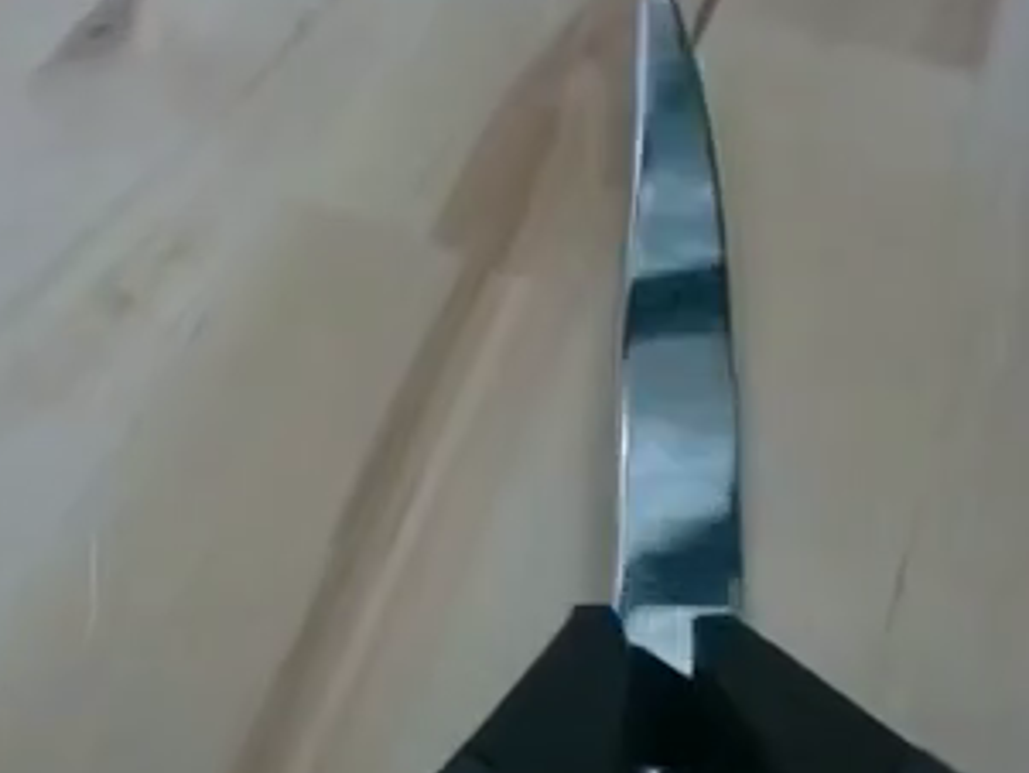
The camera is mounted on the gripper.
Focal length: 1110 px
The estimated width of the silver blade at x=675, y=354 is 1.1 cm.
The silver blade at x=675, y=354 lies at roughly 11.5 cm from the camera.
